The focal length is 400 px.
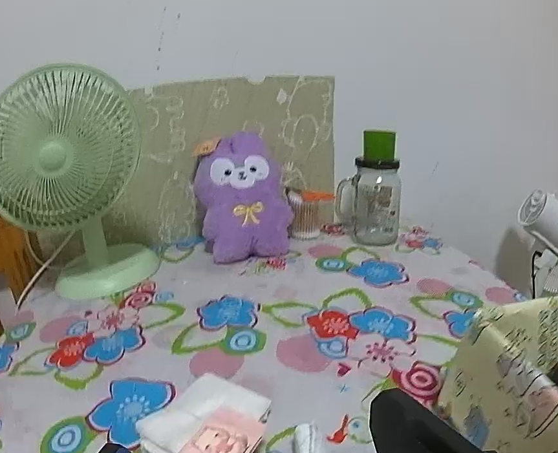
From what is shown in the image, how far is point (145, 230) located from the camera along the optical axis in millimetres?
693

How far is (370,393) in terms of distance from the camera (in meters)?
0.306

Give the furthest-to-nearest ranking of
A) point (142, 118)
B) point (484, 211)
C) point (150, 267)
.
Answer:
point (484, 211), point (142, 118), point (150, 267)

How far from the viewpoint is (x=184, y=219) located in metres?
0.707

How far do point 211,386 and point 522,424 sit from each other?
231mm

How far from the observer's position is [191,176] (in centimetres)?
69.0

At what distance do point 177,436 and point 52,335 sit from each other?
0.923ft

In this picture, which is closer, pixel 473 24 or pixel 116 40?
pixel 116 40

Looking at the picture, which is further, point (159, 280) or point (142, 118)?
point (142, 118)

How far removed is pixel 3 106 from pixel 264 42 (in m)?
0.427

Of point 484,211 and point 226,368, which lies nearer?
point 226,368

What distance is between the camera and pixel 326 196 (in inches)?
25.33

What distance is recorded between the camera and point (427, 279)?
20.25 inches

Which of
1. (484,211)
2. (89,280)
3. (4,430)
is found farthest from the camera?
(484,211)

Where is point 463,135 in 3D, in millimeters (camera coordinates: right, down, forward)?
(378, -213, 771)

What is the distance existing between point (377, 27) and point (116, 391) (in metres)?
0.717

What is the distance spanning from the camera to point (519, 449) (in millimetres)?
177

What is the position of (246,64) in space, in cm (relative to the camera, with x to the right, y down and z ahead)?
(-5.7, -28.6, 65.3)

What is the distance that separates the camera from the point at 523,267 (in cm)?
91.1

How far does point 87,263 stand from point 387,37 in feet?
2.153

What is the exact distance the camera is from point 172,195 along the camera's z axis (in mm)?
689

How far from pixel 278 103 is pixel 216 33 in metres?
0.169

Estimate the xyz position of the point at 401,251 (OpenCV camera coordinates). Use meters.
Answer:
(0.194, 0.034, 0.615)
